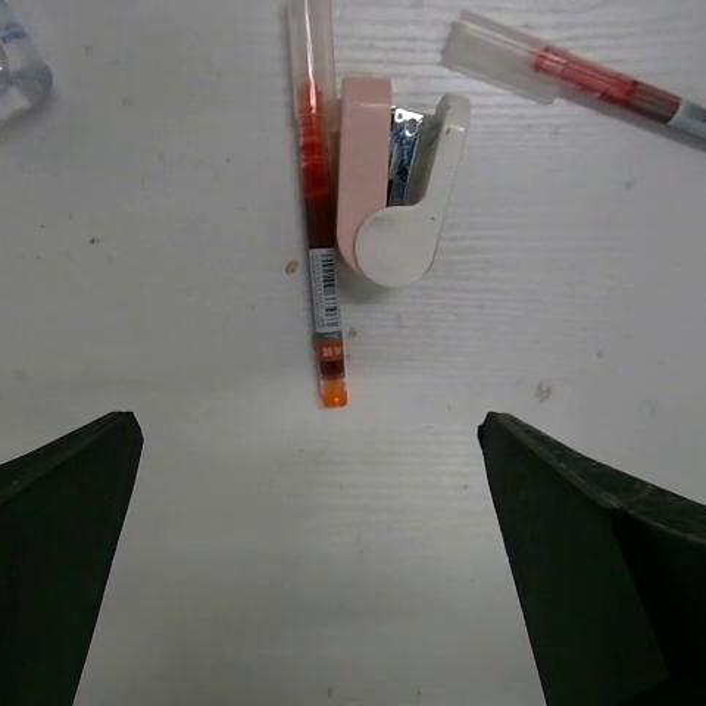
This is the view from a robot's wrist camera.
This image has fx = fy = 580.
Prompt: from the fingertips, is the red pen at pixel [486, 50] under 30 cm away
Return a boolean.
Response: True

